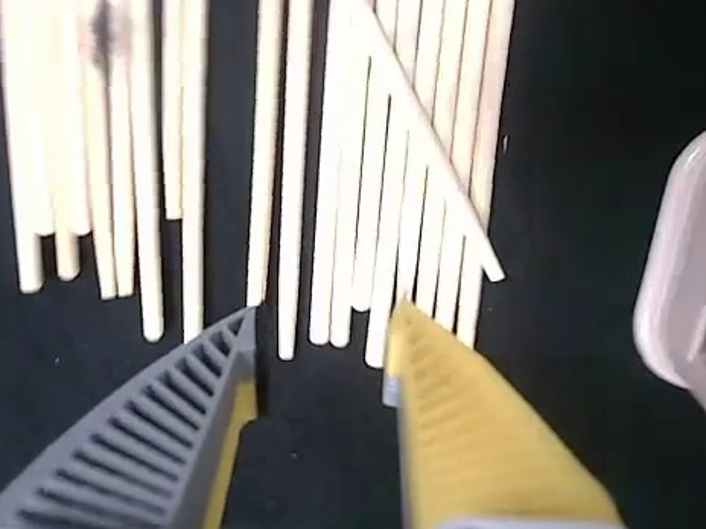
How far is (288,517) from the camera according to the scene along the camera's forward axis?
0.220 meters

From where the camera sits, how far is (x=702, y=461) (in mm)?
207

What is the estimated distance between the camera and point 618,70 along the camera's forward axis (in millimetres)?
178

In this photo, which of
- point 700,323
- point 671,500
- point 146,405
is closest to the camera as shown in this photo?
point 146,405

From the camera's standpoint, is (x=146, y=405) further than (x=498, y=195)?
No

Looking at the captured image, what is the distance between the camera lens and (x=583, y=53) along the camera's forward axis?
177mm

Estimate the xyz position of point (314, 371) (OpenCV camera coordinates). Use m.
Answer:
(-0.011, 0.031, 0.205)

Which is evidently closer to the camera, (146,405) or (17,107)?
(146,405)

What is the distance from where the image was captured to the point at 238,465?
0.215 m

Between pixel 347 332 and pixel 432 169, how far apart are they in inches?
2.06

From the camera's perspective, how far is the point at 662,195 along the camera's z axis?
18.6 cm

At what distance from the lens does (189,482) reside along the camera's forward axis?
0.089m

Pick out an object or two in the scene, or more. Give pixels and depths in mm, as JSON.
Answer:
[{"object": "chopsticks", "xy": [330, 142], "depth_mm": 183}]

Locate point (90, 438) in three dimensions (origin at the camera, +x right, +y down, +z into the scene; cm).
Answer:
(-3.6, 2.4, 9.4)

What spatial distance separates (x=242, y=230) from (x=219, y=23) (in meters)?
0.057

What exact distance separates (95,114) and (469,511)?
14.8 centimetres

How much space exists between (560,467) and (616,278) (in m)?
0.110

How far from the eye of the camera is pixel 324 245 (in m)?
0.191
